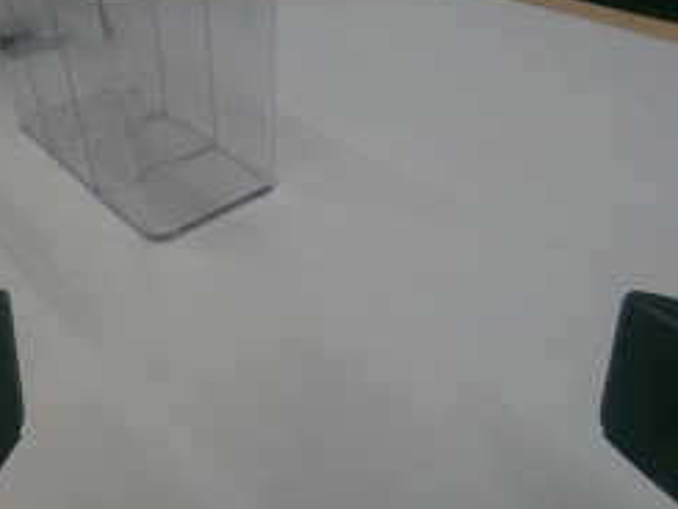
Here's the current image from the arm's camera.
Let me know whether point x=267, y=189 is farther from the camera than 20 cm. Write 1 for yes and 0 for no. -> 1
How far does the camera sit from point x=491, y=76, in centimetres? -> 33.7 cm
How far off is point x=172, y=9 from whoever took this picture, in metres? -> 0.168 m
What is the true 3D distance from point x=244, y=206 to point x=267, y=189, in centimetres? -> 1.2 cm
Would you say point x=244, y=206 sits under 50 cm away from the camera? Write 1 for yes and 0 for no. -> 1
